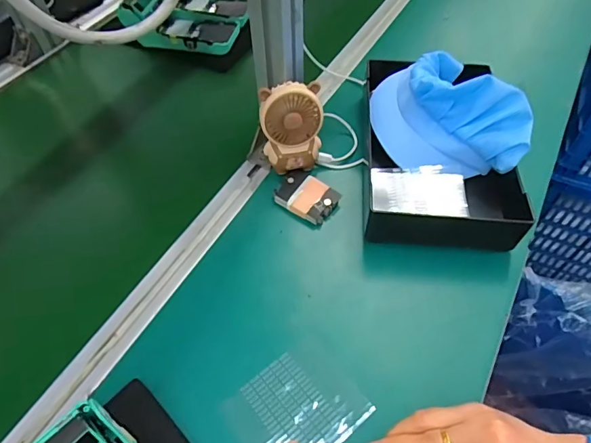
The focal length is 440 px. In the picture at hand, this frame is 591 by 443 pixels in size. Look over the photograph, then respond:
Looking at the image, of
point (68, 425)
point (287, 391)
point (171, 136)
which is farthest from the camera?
point (171, 136)

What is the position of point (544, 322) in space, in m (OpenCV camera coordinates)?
(0.361, 0.146, 0.631)

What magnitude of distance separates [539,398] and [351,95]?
2.057ft

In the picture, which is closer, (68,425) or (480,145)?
(68,425)

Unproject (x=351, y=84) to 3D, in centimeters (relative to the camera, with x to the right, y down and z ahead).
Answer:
(8.3, -20.5, 64.9)

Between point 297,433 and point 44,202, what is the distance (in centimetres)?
50.2

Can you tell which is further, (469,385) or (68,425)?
(469,385)

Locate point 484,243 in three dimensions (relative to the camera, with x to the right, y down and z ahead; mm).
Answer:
(209, 24, 483)

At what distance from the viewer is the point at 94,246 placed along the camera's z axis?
0.70 metres

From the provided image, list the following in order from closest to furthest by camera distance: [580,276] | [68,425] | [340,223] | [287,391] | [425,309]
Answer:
[68,425] < [287,391] < [425,309] < [340,223] < [580,276]

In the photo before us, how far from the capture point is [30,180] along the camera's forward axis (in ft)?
2.05

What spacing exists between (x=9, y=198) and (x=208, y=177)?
304mm

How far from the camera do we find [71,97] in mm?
822

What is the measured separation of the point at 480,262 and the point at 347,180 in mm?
180

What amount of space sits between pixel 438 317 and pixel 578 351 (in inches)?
13.00

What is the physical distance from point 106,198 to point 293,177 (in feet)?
1.17

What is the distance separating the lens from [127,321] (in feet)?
1.46

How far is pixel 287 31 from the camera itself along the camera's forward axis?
0.45 meters

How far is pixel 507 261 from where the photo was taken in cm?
47.9

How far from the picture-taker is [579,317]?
23.86 inches

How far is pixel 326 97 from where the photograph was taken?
2.129ft

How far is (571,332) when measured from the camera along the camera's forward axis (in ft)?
2.00

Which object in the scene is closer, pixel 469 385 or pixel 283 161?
pixel 469 385
